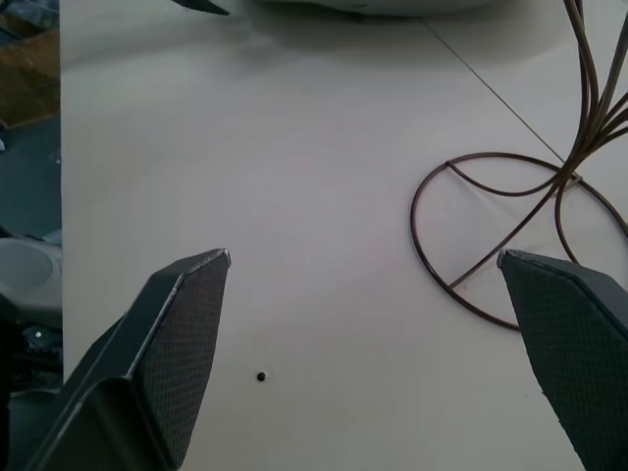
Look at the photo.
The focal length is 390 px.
Q: From the camera, how far is the spot at pixel (501, 143)? Give it in inches.
A: Looking through the camera, the spot at pixel (501, 143) is about 13.1 inches away.
Q: Next: depth of the spot at pixel (417, 169) minus depth of the spot at pixel (600, 317). Give it in inches.
A: Compared with the spot at pixel (600, 317), the spot at pixel (417, 169) is farther from the lens by 9.8 inches.
Q: So how far is the spot at pixel (421, 180) from the spot at pixel (570, 406)? Give it in inches.
A: The spot at pixel (421, 180) and the spot at pixel (570, 406) are 9.8 inches apart.
Q: Depth reading at the spot at pixel (565, 358)? Give it in inches.
A: Looking through the camera, the spot at pixel (565, 358) is about 3.0 inches away.
